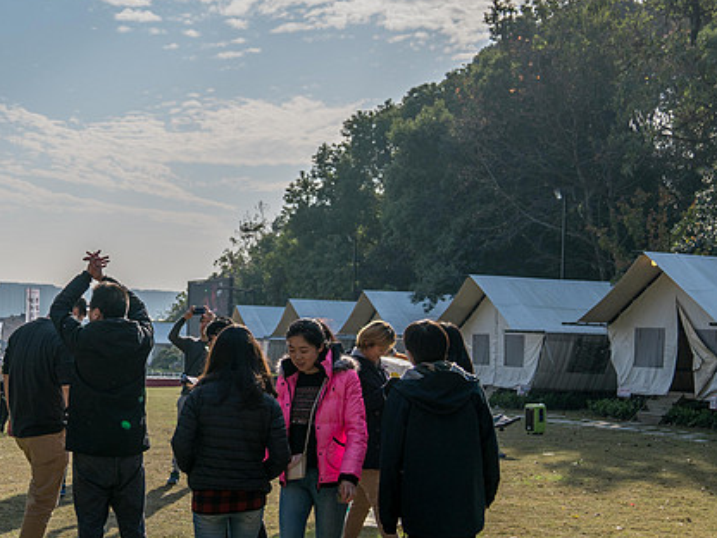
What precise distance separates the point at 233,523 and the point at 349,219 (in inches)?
2629

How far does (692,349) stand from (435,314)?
2008 cm

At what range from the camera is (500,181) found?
5136 centimetres

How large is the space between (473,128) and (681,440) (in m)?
29.9

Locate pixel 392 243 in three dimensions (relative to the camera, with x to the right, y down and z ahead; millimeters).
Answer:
(1750, -1395, 60648)

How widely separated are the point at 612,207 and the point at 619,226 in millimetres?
995

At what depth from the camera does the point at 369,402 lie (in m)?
7.52

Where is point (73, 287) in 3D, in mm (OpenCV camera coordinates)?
(-2187, 136, 7172)

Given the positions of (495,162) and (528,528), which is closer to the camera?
(528,528)

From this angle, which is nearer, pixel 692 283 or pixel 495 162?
pixel 692 283

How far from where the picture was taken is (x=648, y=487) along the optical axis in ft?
48.4

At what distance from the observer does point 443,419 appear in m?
5.78

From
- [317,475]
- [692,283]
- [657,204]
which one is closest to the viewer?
[317,475]

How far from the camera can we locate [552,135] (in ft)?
167

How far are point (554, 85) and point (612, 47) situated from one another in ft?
10.4

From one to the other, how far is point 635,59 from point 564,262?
9.72 metres

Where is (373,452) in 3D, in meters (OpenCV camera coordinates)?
(0.09, 1.44, 7.61)

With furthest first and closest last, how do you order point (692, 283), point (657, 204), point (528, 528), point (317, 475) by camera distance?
point (657, 204), point (692, 283), point (528, 528), point (317, 475)

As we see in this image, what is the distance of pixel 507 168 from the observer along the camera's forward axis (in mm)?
51117

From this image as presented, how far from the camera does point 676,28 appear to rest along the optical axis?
51.0 m

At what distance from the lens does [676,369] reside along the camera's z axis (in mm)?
29019

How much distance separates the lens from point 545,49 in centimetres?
5100
